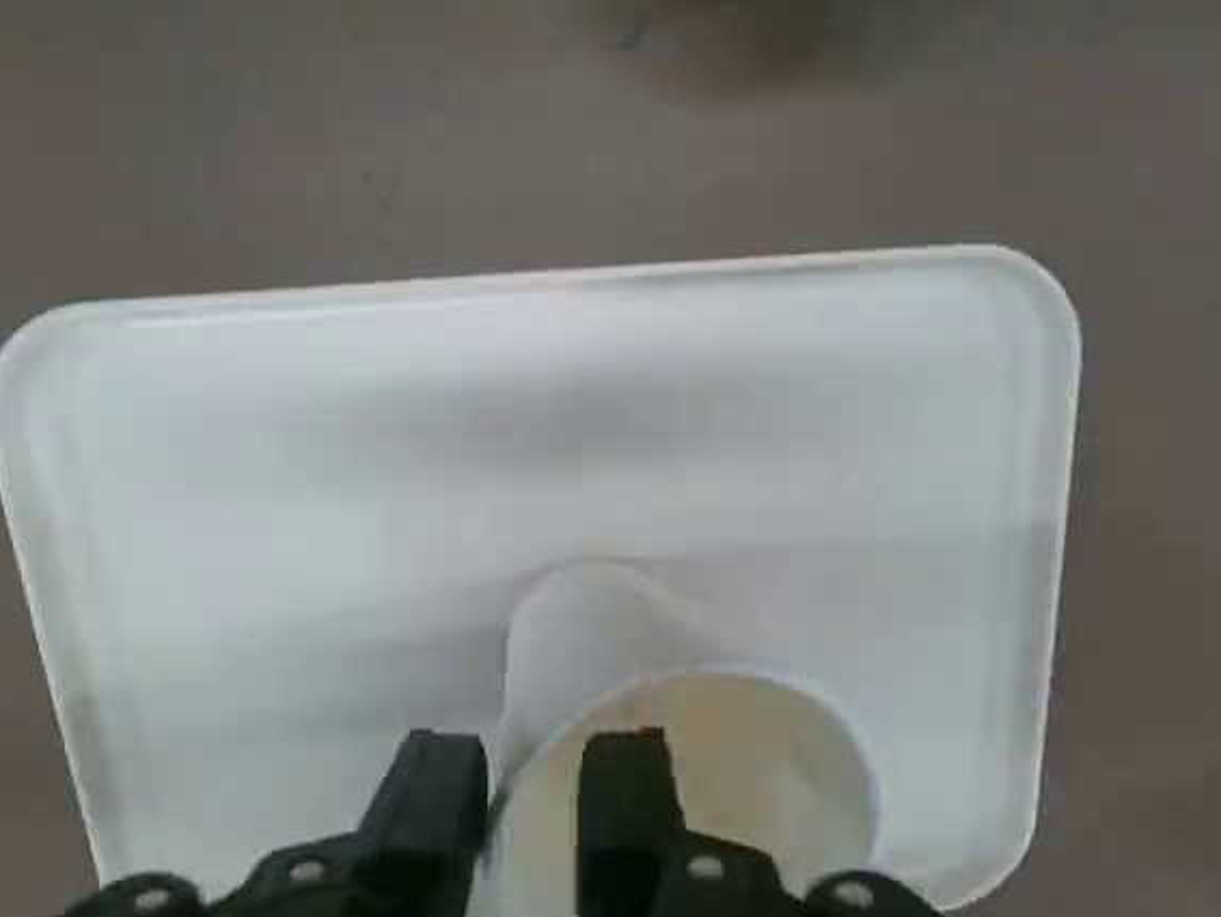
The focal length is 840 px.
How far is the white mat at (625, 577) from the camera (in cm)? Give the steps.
Physical size ≈ 31.4 cm
Edge pixels: (22, 577), (1058, 577)
Apparent size = 1058 − 22 = 1036 px
Depth = focal length × physical size ÷ apparent size = 840 × 31.4 ÷ 1036 = 25.5 cm
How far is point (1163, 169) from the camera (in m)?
0.236
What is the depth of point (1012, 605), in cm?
26.4
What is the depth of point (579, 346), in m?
0.236
